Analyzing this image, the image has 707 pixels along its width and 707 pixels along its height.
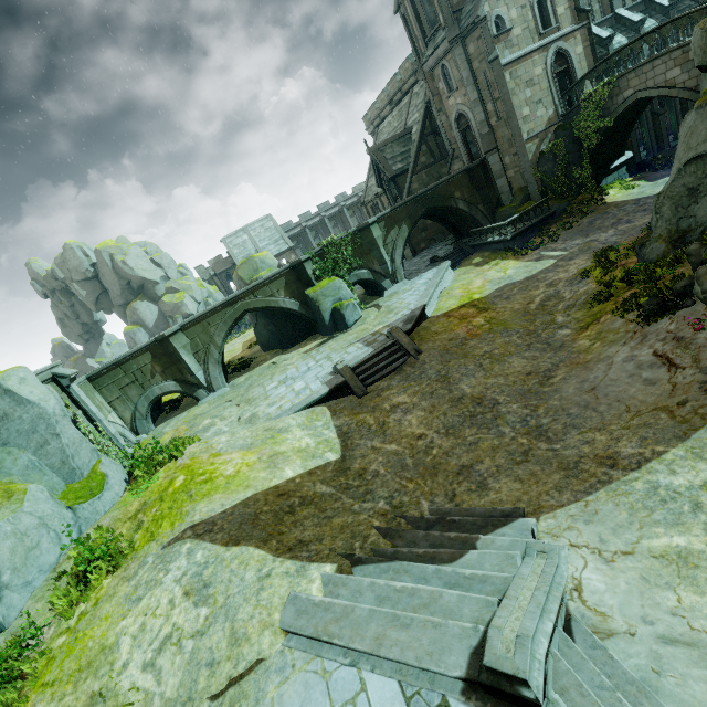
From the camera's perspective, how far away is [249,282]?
25016 mm

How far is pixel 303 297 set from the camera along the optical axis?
23.5m

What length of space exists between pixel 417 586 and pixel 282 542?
3.50 m

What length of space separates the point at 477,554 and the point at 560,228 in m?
22.2

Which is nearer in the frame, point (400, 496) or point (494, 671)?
point (494, 671)

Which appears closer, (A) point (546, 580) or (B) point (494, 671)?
(B) point (494, 671)

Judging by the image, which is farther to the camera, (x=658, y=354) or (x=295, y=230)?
(x=295, y=230)

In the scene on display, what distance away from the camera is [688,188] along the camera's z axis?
11531mm

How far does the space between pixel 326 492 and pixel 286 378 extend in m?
10.0

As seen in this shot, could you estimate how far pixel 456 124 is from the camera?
27.2 meters

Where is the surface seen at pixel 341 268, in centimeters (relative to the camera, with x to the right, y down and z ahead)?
(-78, -566, 2366)

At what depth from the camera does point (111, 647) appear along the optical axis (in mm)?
6988

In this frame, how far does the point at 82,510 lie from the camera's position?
1110 cm

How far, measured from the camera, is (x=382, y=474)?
981 centimetres

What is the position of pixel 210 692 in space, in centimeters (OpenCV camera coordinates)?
(-233, 552, 577)

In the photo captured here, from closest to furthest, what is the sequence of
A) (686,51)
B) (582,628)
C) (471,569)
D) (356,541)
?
1. (582,628)
2. (471,569)
3. (356,541)
4. (686,51)

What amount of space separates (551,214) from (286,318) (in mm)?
18939

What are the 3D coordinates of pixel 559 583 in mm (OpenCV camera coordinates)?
(3030, 3388, 5199)

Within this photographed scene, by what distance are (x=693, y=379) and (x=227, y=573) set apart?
34.3ft

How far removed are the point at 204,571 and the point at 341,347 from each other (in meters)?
12.8

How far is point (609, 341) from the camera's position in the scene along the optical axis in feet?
33.9

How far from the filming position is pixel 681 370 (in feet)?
25.0

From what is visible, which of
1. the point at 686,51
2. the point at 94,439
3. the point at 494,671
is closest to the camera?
the point at 494,671
